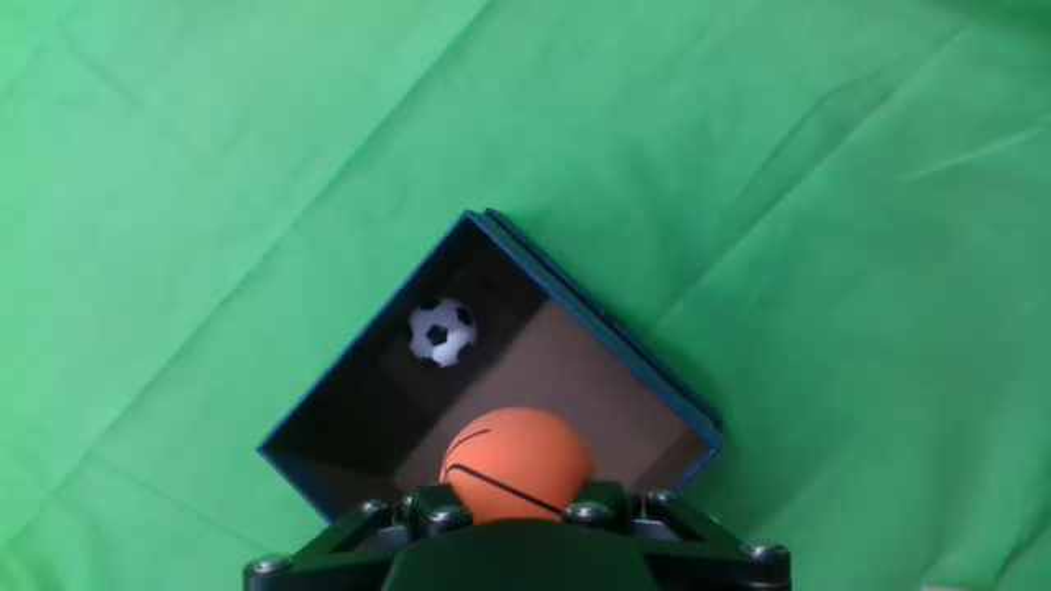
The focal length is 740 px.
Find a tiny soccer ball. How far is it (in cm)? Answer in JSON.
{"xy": [444, 329], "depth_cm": 36.2}
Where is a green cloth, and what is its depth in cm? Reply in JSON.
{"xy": [767, 158], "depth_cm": 36.9}
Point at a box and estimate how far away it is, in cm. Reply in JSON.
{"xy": [555, 360], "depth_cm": 38.4}
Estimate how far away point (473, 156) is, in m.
0.392
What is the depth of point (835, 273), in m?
0.365
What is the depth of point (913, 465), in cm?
36.2
